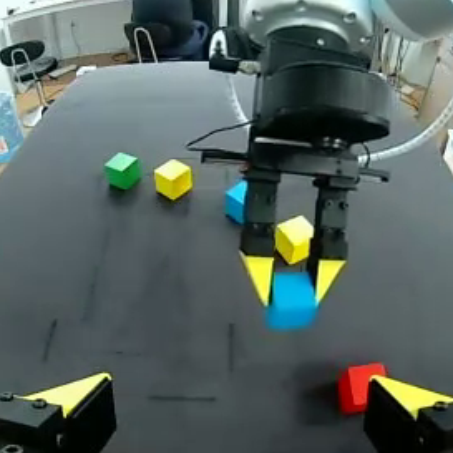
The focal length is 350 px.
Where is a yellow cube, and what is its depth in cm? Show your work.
Position in the image: (173, 175)
Endpoints: (156, 190), (190, 168)
Span in pixels = sqrt((190 - 156)^2 + (190 - 168)^2) = 40 px
Real span: about 4.5 cm
Distance = focal length * real span / span in pixels = 350 * 4.5 / 40 = 39.4 cm
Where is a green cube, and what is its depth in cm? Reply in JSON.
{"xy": [120, 170], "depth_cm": 38.2}
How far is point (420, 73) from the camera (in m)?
2.08
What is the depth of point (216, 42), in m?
0.22
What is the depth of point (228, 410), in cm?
25.0
